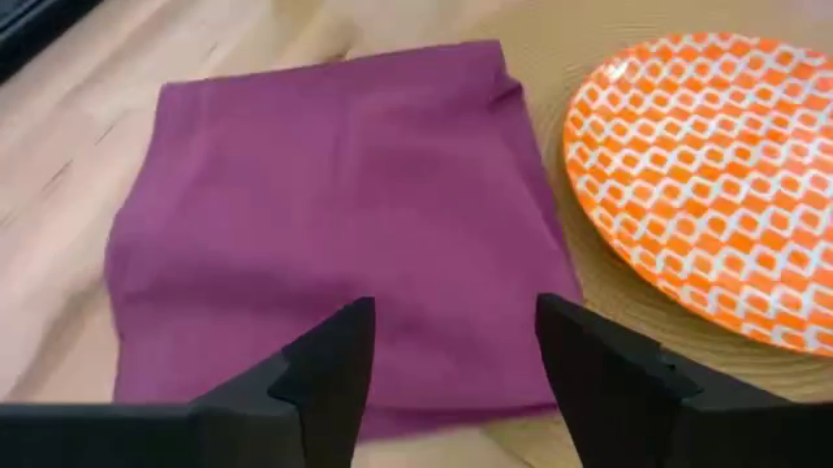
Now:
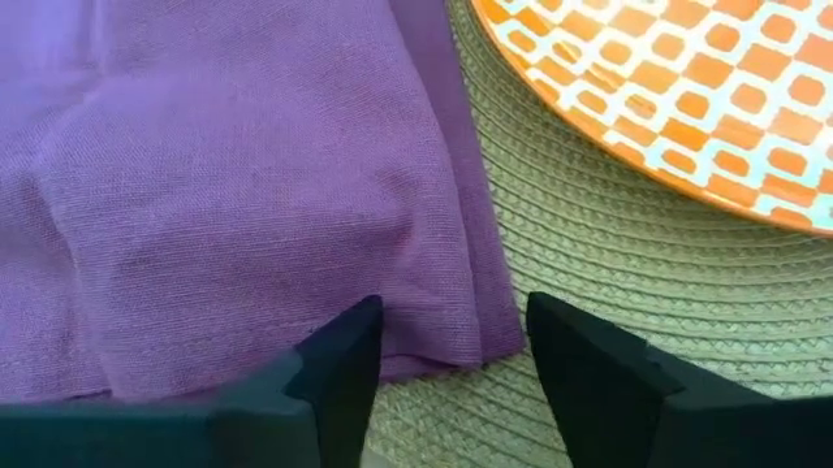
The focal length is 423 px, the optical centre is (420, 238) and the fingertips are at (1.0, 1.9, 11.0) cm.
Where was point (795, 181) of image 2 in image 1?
[762, 314]
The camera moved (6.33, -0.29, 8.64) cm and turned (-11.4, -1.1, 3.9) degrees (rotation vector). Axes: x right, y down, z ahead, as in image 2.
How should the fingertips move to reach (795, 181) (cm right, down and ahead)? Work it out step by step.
In image 1: (762, 314)
Lens distortion: small, but the parallax is too slight for a reliable depth
Estimated depth: about 11.2 cm
Right of the camera: about 10.1 cm
Down from the camera: about -1.5 cm
From the fingertips = (right, down, depth) - fingertips = (10.1, -1.5, 11.2) - (1.0, 1.9, 11.0) = (9.1, -3.4, 0.2) cm
Between the fingers? no
